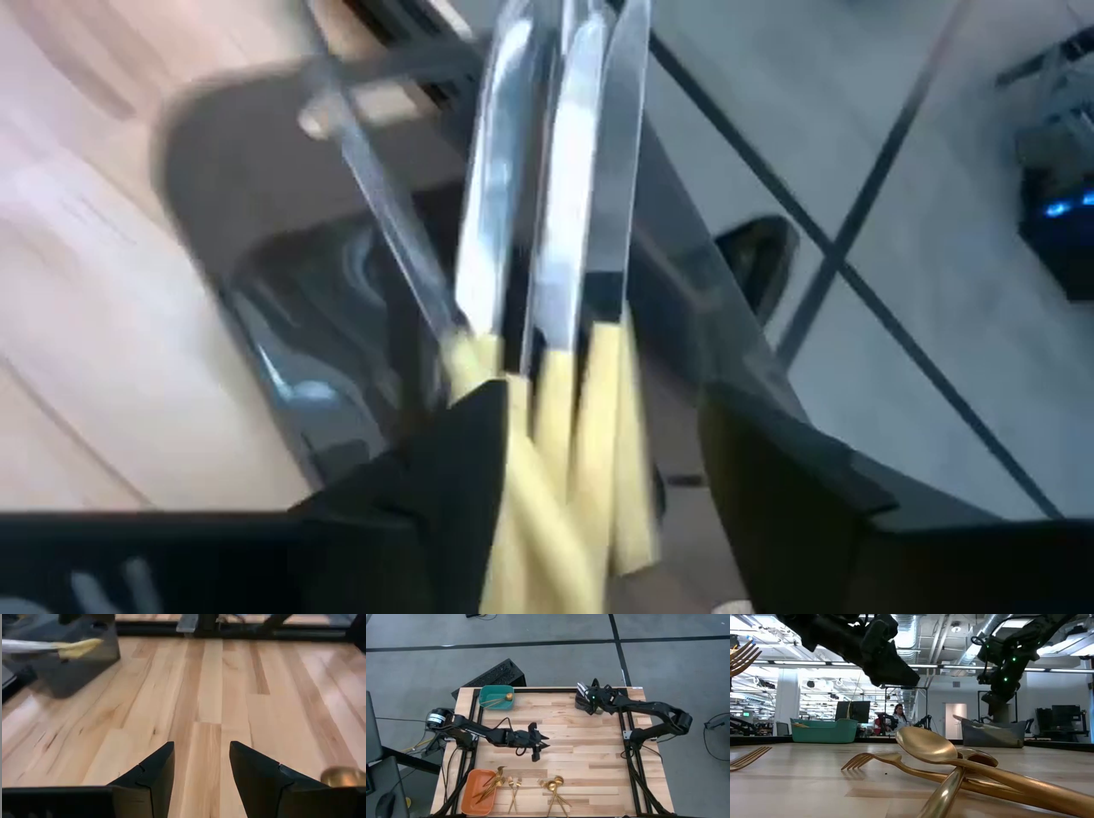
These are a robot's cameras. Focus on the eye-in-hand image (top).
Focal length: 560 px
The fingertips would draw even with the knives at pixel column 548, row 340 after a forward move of 6.5 cm.
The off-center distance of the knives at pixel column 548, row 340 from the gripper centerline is 1.4 cm left.
